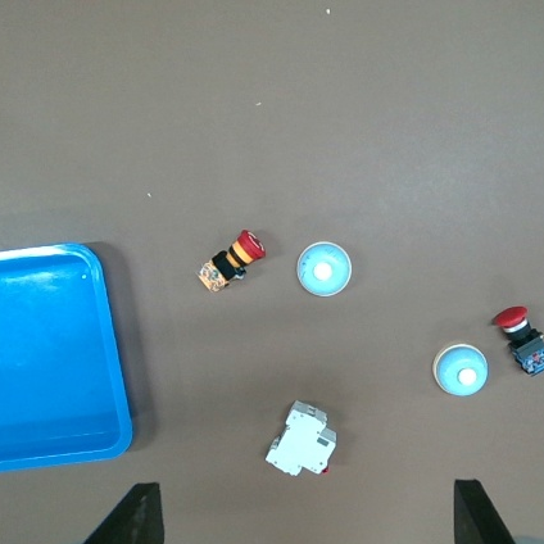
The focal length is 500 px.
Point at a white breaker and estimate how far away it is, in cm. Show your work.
Position in the image: (304, 445)
Edges: (291, 473), (321, 412)
Size in pixels = sqrt((321 - 291)^2 + (473 - 412)^2) = 68 px
Actual size: about 8.2 cm
Depth = focal length * actual size / size in pixels = 500 * 8.2 / 68 = 60.3 cm
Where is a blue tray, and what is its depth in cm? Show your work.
Position in the image: (25, 381)
Edges: (5, 252), (31, 467)
Size in pixels = sqrt((31 - 5)^2 + (467 - 252)^2) = 217 px
Actual size: about 26.2 cm
Depth = focal length * actual size / size in pixels = 500 * 26.2 / 217 = 60.4 cm
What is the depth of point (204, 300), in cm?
60.3
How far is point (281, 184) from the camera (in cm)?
58.2
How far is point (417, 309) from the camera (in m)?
0.60
